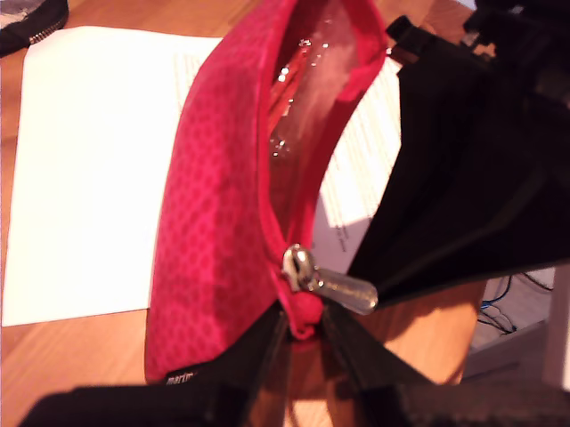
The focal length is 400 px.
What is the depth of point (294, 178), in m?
0.14
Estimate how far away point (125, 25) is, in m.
0.31
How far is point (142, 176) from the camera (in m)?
0.26
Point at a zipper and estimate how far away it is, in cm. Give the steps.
Pixel: (307, 271)
Opposite edges: (283, 261), (373, 309)
Size in the image = sqrt((373 - 283)^2 + (309 - 261)^2) = 102 px
Physical size: about 3.0 cm
Depth = focal length * physical size / size in the image = 400 * 3.0 / 102 = 11.8 cm
